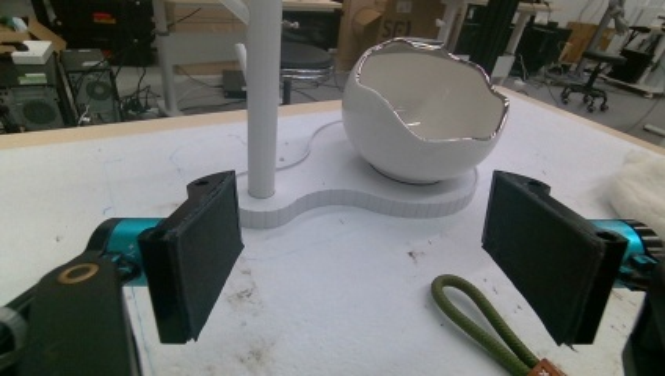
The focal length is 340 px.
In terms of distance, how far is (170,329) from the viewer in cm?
7.1

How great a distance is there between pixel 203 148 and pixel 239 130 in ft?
0.172

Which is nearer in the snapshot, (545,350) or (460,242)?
(545,350)

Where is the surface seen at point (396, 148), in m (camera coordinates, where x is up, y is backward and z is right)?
(0.030, -0.259, 0.048)

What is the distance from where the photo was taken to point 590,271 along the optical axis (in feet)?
0.219

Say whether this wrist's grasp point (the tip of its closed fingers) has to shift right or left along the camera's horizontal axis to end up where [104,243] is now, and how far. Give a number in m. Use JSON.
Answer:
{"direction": "left", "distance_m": 0.061}

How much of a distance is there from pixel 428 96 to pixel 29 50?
153.4cm

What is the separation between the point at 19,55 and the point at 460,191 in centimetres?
154.9

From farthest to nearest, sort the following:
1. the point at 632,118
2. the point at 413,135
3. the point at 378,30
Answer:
the point at 632,118
the point at 378,30
the point at 413,135

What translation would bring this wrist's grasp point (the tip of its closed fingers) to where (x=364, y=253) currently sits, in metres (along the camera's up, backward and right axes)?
(-0.038, -0.126, 0.013)

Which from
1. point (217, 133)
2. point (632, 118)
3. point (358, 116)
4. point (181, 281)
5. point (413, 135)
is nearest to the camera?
point (181, 281)

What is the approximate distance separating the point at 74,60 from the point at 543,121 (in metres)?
1.645

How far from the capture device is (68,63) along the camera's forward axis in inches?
51.83

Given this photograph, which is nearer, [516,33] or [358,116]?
[358,116]

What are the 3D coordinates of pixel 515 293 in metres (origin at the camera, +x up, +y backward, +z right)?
(-0.071, -0.227, 0.122)

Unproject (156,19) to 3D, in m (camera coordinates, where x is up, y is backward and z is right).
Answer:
(0.725, -1.451, -0.759)

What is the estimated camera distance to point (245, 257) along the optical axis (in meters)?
0.221

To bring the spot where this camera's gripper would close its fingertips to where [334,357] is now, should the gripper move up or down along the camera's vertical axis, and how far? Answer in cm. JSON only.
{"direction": "down", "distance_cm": 8.0}

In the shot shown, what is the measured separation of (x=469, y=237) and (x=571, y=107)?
11.484 ft

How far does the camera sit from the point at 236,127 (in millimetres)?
374

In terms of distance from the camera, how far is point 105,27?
2.148 m

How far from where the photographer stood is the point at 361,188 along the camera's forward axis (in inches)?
11.13

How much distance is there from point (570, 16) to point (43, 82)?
4609mm

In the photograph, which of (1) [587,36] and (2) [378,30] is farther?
(1) [587,36]

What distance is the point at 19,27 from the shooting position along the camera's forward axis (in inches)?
67.48

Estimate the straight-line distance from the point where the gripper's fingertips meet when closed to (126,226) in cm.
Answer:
6.7

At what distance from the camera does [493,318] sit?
0.196m
